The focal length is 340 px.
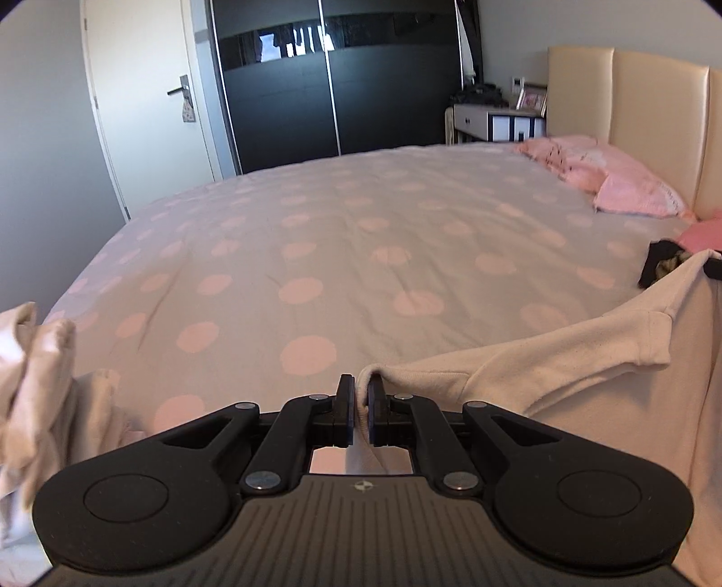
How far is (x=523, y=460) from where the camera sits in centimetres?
6.2

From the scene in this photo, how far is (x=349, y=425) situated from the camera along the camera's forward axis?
9.6cm

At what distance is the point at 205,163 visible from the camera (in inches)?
77.70

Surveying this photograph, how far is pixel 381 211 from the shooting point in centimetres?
77.5

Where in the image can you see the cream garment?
[564,384]

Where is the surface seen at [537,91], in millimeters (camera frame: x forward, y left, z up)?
(1362, -929, 1117)

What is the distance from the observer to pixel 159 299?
561 millimetres

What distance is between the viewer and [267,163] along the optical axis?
210.6cm

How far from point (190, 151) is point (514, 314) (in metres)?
2.253

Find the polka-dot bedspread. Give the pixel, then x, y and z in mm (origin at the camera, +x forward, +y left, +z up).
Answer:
[338,235], at (685, 50, 137)

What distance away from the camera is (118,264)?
0.743 m

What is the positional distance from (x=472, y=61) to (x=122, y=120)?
2.460m

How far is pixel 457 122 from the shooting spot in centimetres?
176.4

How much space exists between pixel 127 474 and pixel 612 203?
104.2 centimetres

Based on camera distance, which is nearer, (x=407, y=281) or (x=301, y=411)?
(x=301, y=411)

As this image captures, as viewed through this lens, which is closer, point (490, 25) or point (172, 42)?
point (172, 42)

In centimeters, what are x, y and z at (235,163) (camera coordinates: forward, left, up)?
(203.7, 86.0, 93.9)

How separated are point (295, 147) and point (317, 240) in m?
1.704

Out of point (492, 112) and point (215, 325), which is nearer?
point (215, 325)
